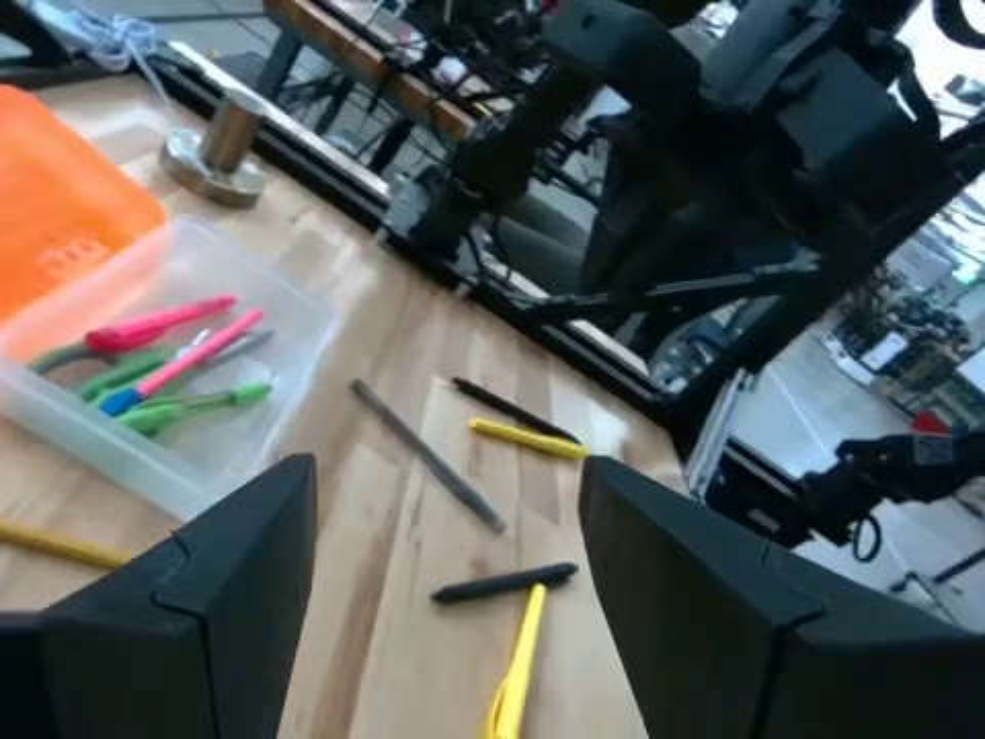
Q1. How much lateral travel brings the tool tip in line with the pink pen @ (122, 337)? No need to be exact. Don't use digits.
A1. six inches to the left

Q2. How far must you still advance to be level with the pink pen @ (122, 337)? No need to be exact. Don't use digits.
A2. ten inches

